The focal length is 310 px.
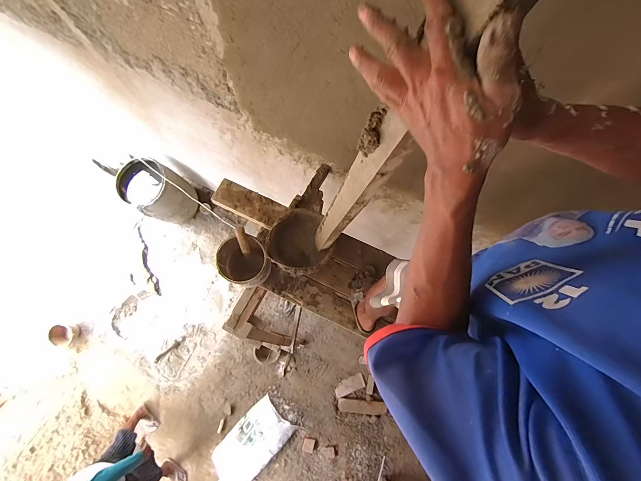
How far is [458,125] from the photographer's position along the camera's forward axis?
0.800 ft

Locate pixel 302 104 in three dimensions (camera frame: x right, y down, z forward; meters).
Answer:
(-0.064, -0.489, 1.103)

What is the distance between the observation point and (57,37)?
56.51 inches

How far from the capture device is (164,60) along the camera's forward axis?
1.27m

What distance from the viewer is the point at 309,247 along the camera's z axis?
4.120 feet

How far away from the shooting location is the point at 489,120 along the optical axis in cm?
23.1

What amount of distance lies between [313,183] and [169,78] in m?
0.79

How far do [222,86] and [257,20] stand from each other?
490 mm

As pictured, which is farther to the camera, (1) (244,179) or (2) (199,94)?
(1) (244,179)

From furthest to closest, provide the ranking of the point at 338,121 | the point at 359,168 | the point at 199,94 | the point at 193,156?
the point at 193,156, the point at 199,94, the point at 338,121, the point at 359,168

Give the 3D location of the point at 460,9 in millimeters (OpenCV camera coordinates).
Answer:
(104, -172, 228)

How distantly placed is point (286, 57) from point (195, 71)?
54.7cm

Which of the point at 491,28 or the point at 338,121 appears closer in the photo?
the point at 491,28

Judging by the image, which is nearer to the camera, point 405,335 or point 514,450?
point 514,450

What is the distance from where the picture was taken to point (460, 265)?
30.4cm

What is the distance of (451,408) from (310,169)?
1468 mm

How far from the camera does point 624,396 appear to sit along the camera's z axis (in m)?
0.15

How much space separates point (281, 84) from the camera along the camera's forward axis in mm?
1036

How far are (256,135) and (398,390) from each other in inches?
56.79

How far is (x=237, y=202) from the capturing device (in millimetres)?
1343

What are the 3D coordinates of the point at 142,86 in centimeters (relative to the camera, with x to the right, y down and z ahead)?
(-90.5, -78.4, 156.2)

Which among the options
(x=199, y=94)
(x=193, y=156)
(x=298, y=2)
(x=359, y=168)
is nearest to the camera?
(x=359, y=168)

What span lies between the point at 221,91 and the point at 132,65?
1.607 feet
